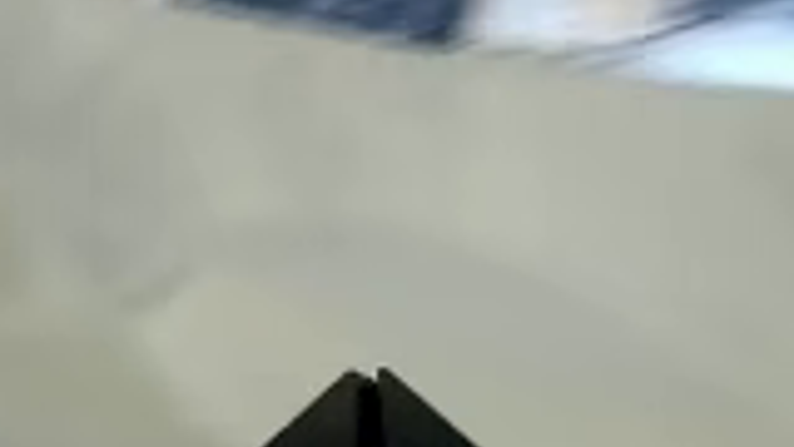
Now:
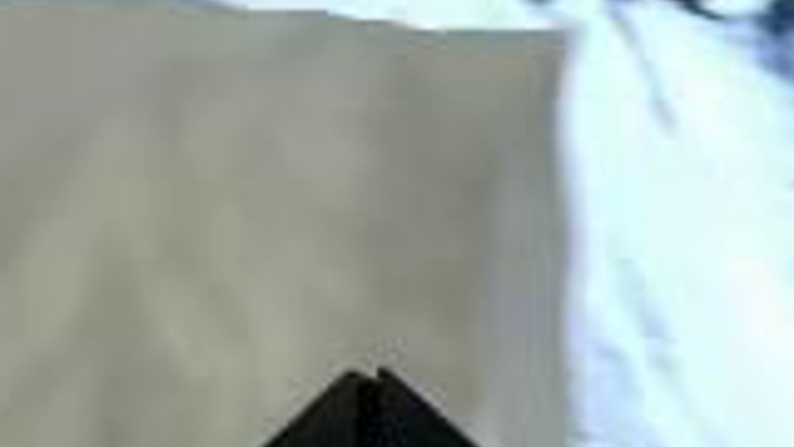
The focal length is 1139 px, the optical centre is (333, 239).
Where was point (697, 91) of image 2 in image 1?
out of view
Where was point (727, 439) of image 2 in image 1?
out of view
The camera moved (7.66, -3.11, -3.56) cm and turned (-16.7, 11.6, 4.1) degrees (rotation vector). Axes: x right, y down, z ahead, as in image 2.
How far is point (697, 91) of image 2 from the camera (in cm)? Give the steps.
Same point in image 1: out of view, so can't triangulate
Depth: about 22.8 cm
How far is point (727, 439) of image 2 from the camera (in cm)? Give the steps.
Same point in image 1: out of view, so can't triangulate
Depth: about 24.0 cm
